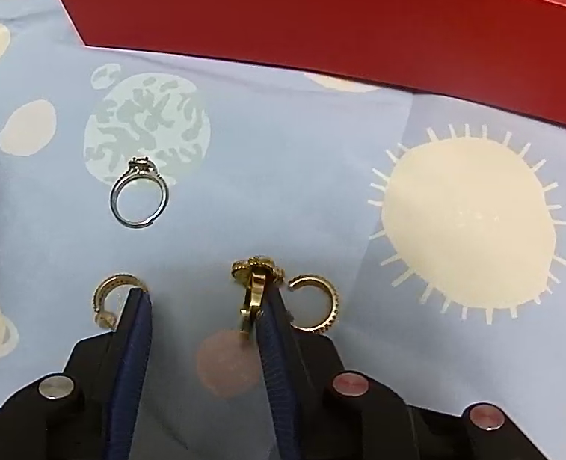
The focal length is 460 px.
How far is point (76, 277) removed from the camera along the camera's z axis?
5.39 inches

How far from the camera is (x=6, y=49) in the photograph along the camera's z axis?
196 millimetres

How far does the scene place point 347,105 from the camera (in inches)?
6.32

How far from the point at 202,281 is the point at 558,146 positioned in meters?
0.134

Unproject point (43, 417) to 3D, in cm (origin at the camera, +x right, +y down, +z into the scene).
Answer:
(-3.9, 3.3, 6.6)

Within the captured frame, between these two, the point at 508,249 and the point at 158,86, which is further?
the point at 158,86

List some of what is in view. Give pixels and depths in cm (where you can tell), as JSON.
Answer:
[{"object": "planet-print blue bedsheet", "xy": [463, 367], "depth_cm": 11.8}, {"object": "upright gold ring", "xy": [252, 292]}, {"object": "silver ring", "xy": [139, 194]}, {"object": "red cardboard tray", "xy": [351, 8], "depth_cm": 13.6}]

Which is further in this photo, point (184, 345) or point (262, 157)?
point (262, 157)

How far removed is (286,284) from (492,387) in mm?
68

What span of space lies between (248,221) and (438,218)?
0.196ft

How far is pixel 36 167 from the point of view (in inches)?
6.22

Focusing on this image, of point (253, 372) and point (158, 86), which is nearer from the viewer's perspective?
point (253, 372)

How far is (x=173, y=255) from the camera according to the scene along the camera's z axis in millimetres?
139

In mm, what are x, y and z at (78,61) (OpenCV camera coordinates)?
(-91, -76, 183)

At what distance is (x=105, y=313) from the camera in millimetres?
131

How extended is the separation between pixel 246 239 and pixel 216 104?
55 millimetres

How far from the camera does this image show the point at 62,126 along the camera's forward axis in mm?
166

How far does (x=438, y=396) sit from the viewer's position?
4.52 inches
